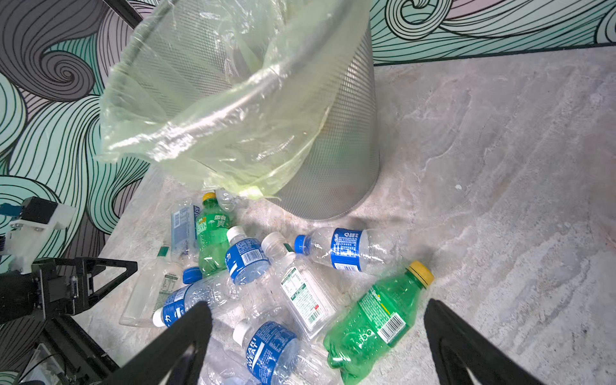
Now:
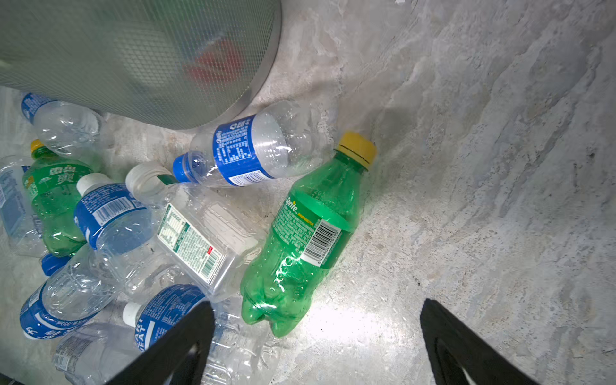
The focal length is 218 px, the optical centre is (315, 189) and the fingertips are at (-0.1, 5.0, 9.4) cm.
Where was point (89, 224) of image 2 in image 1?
[237, 261]
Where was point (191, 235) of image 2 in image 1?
[305, 293]
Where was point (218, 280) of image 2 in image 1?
[317, 330]
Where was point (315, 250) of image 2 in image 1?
[387, 331]
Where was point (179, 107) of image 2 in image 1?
[308, 208]
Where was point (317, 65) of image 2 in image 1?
[398, 206]
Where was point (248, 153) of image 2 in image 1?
[353, 254]
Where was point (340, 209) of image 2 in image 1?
[404, 310]
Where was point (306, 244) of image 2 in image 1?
[383, 325]
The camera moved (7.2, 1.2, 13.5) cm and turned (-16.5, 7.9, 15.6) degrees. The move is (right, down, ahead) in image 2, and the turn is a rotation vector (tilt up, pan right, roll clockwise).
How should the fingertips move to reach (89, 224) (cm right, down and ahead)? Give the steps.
Same point in image 1: (237, 261)
Lens distortion: small
With the camera's turn undone = (237, 261) rotated by (16.5, -7.9, -15.6) degrees = (222, 220)
Parallax in x = 222 − 89 = 133 px
Pixels from centre = 222 − 315 = -93 px
Depth = (focal length × move right − pixels from centre × move ahead) ÷ parallax = (218 × 7.2 − (-93) × 13.5) ÷ 133 = (1569.6 − (-1255.5)) ÷ 133 = 2825.1 ÷ 133 = 21.2 cm
Right of the camera ≈ -22.2 cm
Down from the camera ≈ 3.2 cm
Offset = (right, down, depth) − fingertips = (-22.2, 3.2, 21.2) − (-0.1, 5.0, 9.4) = (-22.1, -1.8, 11.8) cm
If I closed now, would that point be between the fingertips? no
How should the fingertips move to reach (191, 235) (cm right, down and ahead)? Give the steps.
Same point in image 1: (305, 293)
Lens distortion: small
With the camera's turn undone = (305, 293) rotated by (16.5, -7.9, -15.6) degrees = (295, 227)
Parallax in x = 295 − 191 = 104 px
Pixels from centre = 295 − 315 = -20 px
Depth = (focal length × move right − pixels from centre × move ahead) ÷ parallax = (218 × 7.2 − (-20) × 13.5) ÷ 104 = (1569.6 − (-270)) ÷ 104 = 1839.6 ÷ 104 = 17.7 cm
Right of the camera ≈ -10.2 cm
Down from the camera ≈ 3.6 cm
Offset = (right, down, depth) − fingertips = (-10.2, 3.6, 17.7) − (-0.1, 5.0, 9.4) = (-10.1, -1.4, 8.3) cm
If I closed now, would that point be between the fingertips? no
